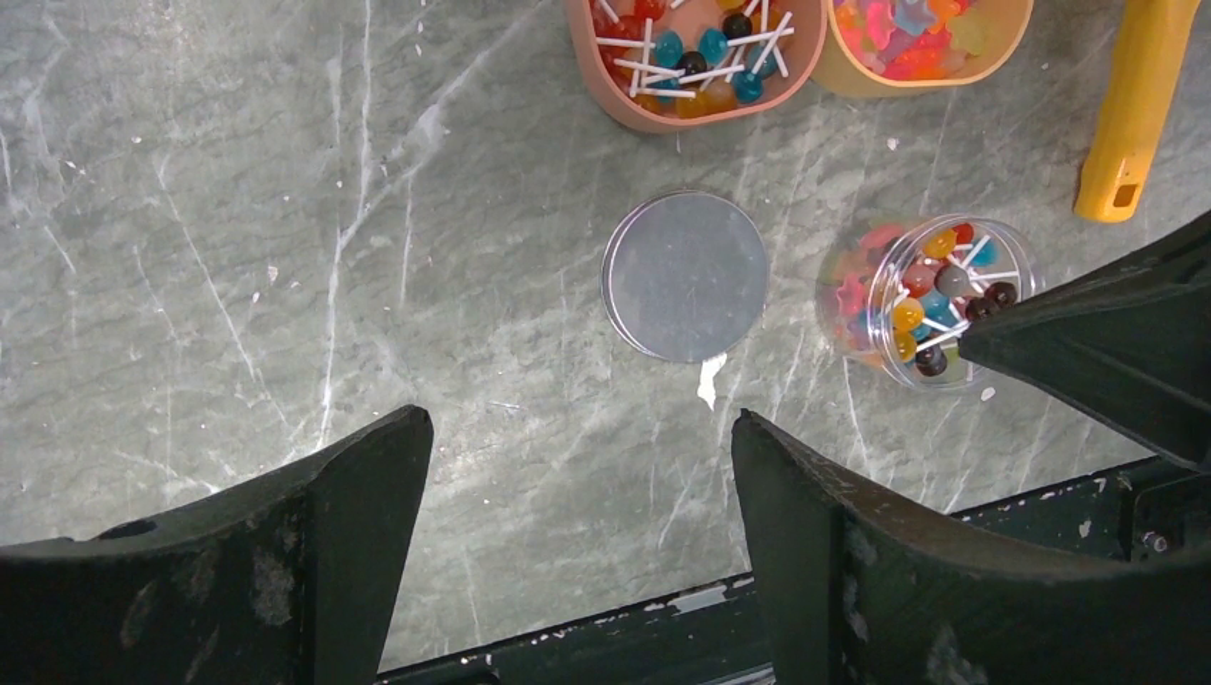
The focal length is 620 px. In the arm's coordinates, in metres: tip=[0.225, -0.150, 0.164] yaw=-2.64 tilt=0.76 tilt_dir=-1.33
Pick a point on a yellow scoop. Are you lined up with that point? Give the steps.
Yellow scoop: pixel (1136, 114)
Where the gripper would land, going straight down: (517, 332)
Offset right in the picture ≈ 0.312 m
Offset up in the picture ≈ 0.111 m
Picture right, in the arm's axes = (cos(yaw), sin(yaw)) = (cos(-2.64), sin(-2.64)) = (-0.877, -0.481)
Picture up, in the arm's axes = (-sin(yaw), cos(yaw)) = (0.481, -0.877)
Move = offset right × picture right + offset up × picture up = 0.312 × (-0.877, -0.481) + 0.111 × (0.481, -0.877) = (-0.220, -0.247) m
Goal = tip + move = (0.225, -0.150) + (-0.220, -0.247) = (0.005, -0.397) m
Length of the move = √((-0.220)² + (-0.247)²) = 0.331 m
Lined up (within 0.02 m)? 0.331 ≥ 0.02, so no
